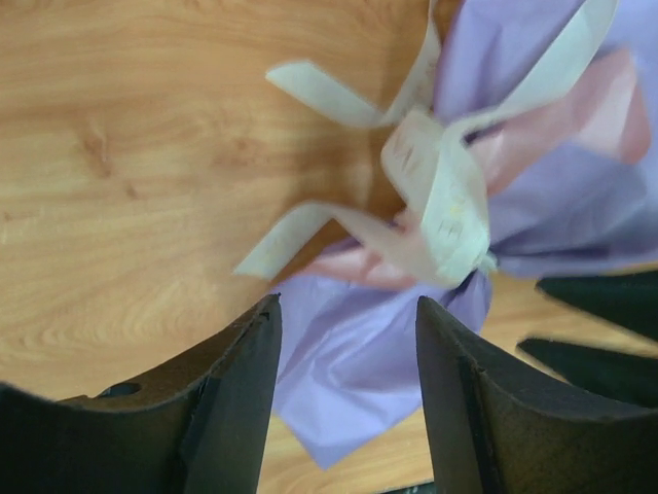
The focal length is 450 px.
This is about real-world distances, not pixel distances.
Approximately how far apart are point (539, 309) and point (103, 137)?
33.7 cm

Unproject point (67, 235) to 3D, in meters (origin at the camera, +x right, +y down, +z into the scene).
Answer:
(-0.169, -0.008, 0.295)

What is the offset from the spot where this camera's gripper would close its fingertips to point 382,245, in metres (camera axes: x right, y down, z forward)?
(0.024, -0.020, 0.097)

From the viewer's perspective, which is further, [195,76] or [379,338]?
[195,76]

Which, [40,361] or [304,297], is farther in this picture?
[40,361]

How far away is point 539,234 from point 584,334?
15.1 cm

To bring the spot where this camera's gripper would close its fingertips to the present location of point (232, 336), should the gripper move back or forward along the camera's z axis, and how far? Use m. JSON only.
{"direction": "back", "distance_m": 0.044}

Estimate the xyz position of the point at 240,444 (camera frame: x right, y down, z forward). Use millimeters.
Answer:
(-18, 41, 92)

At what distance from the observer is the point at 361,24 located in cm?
29.8

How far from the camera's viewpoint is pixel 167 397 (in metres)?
0.068

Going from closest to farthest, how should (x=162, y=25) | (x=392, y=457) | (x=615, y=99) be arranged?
(x=615, y=99)
(x=162, y=25)
(x=392, y=457)

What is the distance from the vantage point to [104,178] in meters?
0.293

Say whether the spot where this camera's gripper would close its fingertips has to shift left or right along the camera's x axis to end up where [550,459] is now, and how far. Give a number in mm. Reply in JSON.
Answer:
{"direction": "right", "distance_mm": 20}

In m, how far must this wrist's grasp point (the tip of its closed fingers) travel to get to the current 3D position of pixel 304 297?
0.105

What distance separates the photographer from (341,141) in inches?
12.11

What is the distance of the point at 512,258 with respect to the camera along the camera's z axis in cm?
26.6

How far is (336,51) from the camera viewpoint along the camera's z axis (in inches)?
11.76

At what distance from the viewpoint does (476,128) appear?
242 mm

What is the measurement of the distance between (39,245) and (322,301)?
0.190 meters

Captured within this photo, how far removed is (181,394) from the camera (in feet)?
0.226

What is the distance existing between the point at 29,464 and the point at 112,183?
0.943 ft

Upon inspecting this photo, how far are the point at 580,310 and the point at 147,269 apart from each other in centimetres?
26.7

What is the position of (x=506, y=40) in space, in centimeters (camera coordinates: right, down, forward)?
(10.2, -11.8, 24.9)

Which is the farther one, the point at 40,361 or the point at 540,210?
the point at 40,361

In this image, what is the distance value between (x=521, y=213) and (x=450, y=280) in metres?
0.053

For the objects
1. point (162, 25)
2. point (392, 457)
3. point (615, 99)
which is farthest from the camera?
point (392, 457)

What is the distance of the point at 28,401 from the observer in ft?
0.121
